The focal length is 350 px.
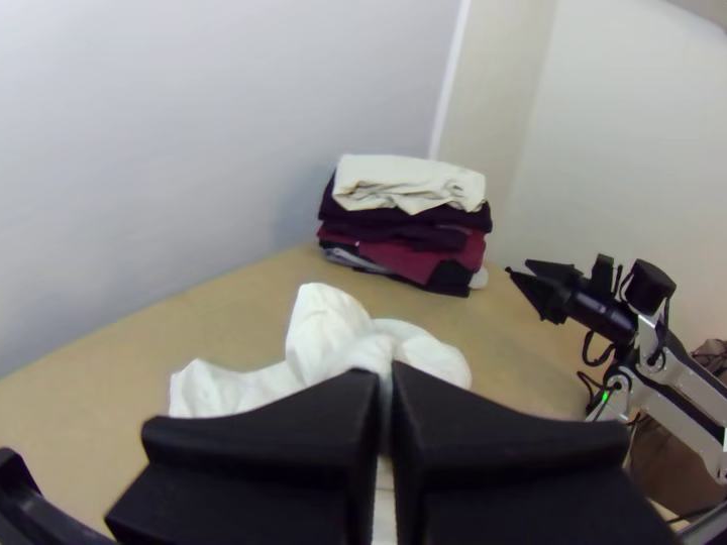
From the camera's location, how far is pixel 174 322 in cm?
52.6

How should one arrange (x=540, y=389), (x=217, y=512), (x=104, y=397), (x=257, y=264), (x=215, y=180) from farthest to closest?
(x=257, y=264) → (x=215, y=180) → (x=540, y=389) → (x=104, y=397) → (x=217, y=512)

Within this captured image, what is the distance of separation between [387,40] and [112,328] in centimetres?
85.6

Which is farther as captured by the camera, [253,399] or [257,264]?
[257,264]

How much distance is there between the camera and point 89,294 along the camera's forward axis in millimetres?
487

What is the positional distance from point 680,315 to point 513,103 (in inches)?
56.76

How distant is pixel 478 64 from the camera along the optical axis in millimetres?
1019

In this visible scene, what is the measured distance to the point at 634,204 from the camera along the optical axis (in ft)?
4.43

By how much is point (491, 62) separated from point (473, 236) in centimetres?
85.9

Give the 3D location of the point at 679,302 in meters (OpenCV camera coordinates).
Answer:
(1.674, 0.150, 1.283)

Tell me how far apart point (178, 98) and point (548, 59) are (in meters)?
1.80

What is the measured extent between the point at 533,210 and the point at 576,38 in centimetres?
103.3

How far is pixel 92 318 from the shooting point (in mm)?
504

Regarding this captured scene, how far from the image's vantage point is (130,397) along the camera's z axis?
392 millimetres

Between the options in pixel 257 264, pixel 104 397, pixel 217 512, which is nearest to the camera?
pixel 217 512

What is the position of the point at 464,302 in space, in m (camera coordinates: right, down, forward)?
(0.201, 0.059, 0.669)

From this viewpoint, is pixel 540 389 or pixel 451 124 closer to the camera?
pixel 540 389

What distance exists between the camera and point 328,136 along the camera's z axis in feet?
2.50

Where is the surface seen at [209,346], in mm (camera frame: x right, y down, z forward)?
(-241, 114, 498)

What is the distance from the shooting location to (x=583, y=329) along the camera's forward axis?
635 mm

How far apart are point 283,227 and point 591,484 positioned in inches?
31.24

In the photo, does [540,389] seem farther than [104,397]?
Yes

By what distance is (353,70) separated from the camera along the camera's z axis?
2.311 feet
